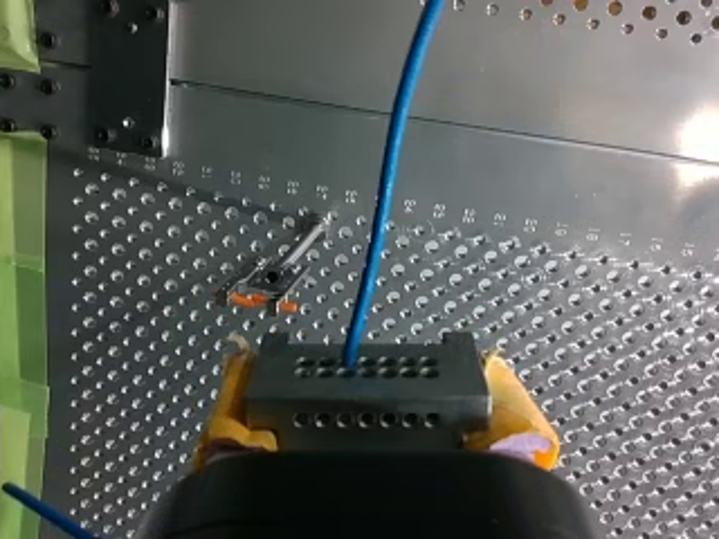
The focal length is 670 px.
In camera coordinates, the small metal fitting near x=268, y=277 has a depth of 348 millimetres.
Relative to the camera, the point at x=407, y=230 sits at a depth of 456 millimetres.
Going straight from the small metal fitting near x=268, y=277 to the point at x=275, y=90 covers 152 millimetres.
